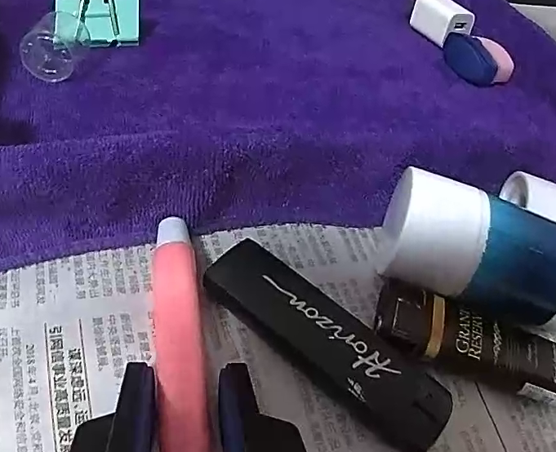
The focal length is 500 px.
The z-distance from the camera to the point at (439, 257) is 14.2 centimetres.
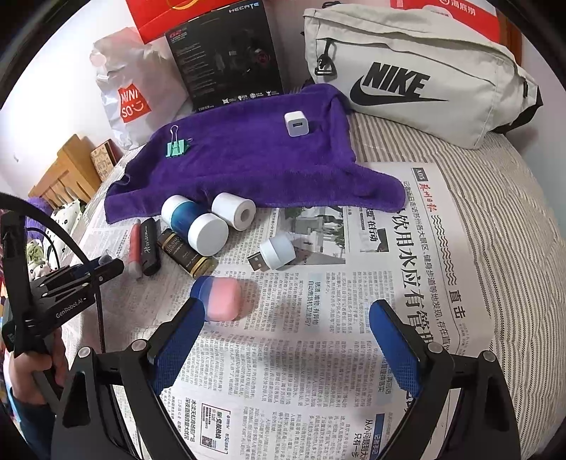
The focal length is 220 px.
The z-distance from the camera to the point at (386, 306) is 9.8 centimetres.
